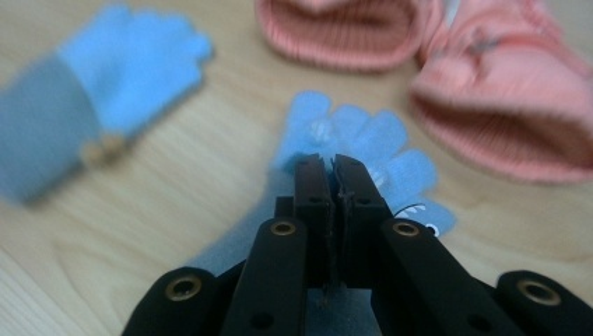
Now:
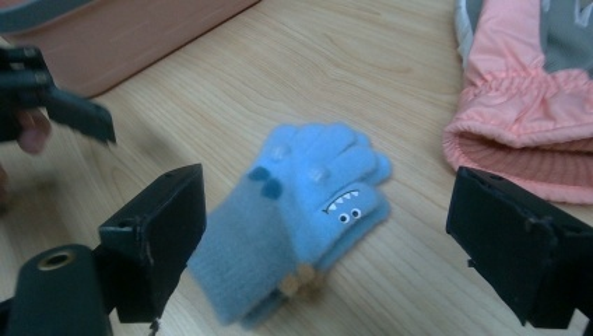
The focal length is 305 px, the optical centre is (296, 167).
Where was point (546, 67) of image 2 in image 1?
out of view
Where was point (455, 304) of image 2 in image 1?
[265, 154]
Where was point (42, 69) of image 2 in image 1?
moved
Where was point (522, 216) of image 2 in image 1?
on the gripper
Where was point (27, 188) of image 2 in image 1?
out of view
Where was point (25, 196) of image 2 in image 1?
out of view
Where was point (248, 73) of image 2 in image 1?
out of view
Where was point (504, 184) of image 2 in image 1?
on the gripper
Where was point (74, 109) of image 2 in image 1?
moved
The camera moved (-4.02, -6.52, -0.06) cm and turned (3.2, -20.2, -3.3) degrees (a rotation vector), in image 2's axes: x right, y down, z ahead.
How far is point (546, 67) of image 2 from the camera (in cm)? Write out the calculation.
Same point in image 1: out of view, so can't triangulate
Depth by eye ~ 18.0 cm
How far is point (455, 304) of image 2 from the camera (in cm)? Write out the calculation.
Same point in image 1: (265, 154)
Lens distortion: small
Without the rotation = (265, 154) rotated by (-3.2, 20.2, 3.3) degrees = (375, 172)
Disparity in y = 172 - 304 = -132 px
Pixels from centre = 172 - 167 = 5 px
Depth = (focal length * move down - pixels from centre * move ahead) / disparity = (305 * (-6.52) - 5 * (-0.06)) / (-132) = (-1988.6 - (-0.3)) / (-132) = -1988.3 / (-132) = 15.1 cm
